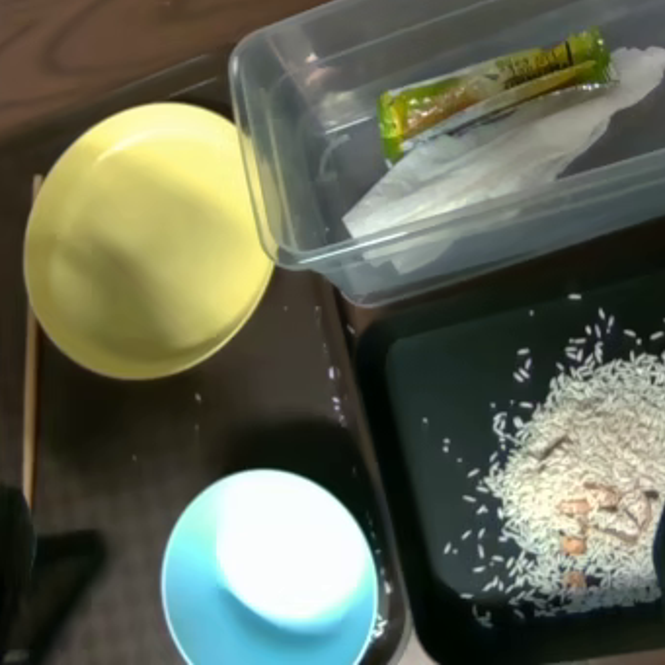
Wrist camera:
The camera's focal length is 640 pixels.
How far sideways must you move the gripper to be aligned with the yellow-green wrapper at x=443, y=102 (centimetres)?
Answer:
It's 6.1 centimetres to the right.
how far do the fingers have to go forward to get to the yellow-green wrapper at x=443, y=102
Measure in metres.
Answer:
The yellow-green wrapper at x=443, y=102: 0.318 metres.
